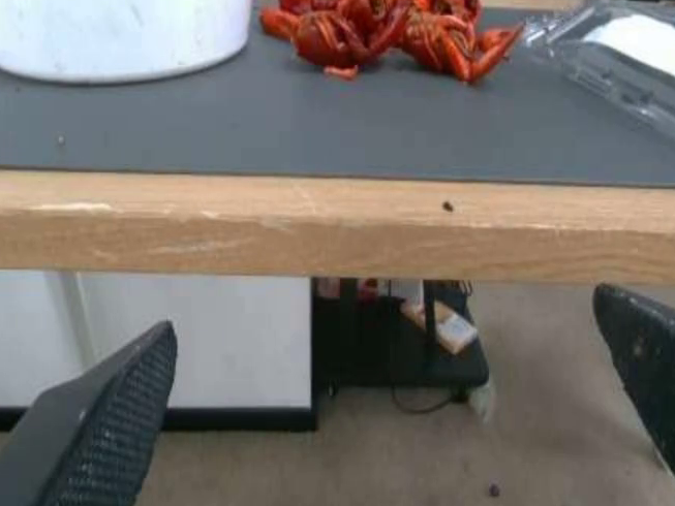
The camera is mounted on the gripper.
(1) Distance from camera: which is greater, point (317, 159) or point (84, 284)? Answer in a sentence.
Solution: That would be point (84, 284).
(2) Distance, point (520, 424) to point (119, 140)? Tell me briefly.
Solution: roughly 112.5 cm
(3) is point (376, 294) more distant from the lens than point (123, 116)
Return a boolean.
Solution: true
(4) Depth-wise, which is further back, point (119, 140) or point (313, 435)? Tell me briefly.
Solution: Point (313, 435), I'd say.
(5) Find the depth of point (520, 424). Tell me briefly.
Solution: Roughly 117.3 cm from the viewpoint.
